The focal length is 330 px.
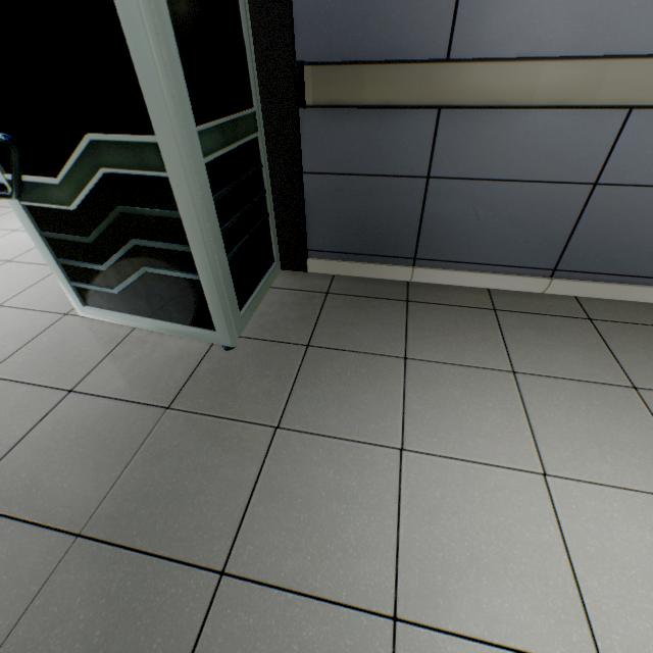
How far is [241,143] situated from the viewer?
159 centimetres

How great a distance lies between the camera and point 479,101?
1484 millimetres

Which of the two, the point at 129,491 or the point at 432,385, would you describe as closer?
the point at 129,491

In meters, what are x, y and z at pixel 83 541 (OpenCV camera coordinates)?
(-0.77, 0.68, 1.03)

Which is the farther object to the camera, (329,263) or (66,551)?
(329,263)

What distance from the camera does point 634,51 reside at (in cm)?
133

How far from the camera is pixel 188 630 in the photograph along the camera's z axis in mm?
868

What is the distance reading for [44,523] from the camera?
42.3 inches

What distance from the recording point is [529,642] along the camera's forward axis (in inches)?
32.9

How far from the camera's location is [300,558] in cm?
99

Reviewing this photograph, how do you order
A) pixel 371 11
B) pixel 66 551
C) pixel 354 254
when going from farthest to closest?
1. pixel 354 254
2. pixel 371 11
3. pixel 66 551

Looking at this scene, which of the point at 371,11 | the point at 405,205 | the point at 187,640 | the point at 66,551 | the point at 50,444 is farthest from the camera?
the point at 405,205

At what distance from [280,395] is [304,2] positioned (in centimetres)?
174

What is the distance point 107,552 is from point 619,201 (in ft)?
8.64

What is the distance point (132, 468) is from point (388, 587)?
966 mm

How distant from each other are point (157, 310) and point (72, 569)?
1106 mm

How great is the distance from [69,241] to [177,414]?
3.32ft

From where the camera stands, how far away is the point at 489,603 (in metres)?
0.90

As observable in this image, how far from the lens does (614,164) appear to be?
158 centimetres

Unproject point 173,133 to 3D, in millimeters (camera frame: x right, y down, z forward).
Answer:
(-504, -638, 1078)

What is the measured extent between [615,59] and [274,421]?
2.02 m

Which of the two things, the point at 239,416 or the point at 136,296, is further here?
the point at 136,296

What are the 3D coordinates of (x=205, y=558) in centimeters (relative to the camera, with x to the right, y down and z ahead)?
(-37, 70, 99)
